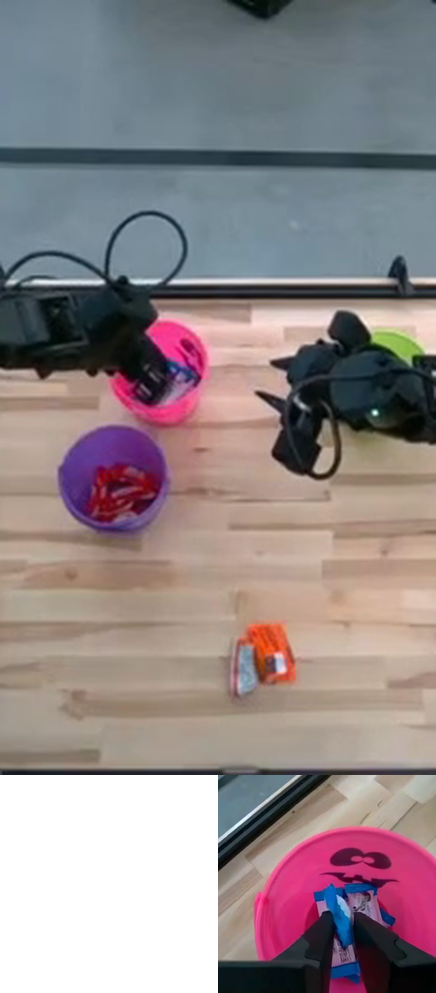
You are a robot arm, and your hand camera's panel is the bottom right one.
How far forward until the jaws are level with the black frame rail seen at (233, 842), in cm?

Roughly 17.2 cm

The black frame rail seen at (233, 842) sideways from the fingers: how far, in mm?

135 mm to the left

